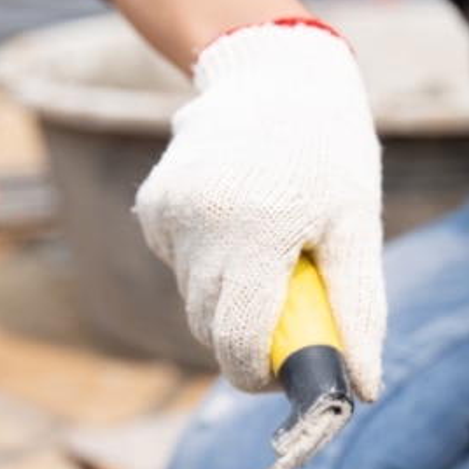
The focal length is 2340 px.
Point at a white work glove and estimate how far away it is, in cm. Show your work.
Location: (273, 196)
Edges: (266, 25), (273, 385)
Size in pixels = √((273 - 266)² + (385 - 25)²) = 360 px
True size ≈ 16.3 cm
Distance from the camera = focal length · true size / size in pixels = 2340 · 16.3 / 360 = 106.0 cm
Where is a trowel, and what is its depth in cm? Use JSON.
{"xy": [308, 436], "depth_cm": 99.5}
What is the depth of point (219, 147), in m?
1.057
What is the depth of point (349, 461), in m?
1.276
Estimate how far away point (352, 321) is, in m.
1.041
